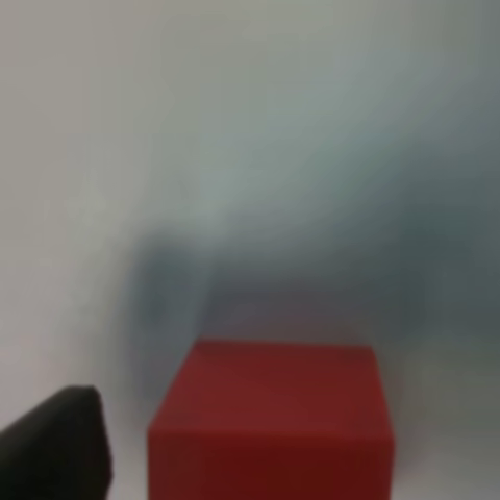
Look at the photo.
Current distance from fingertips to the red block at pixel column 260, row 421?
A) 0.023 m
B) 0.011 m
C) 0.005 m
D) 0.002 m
A)
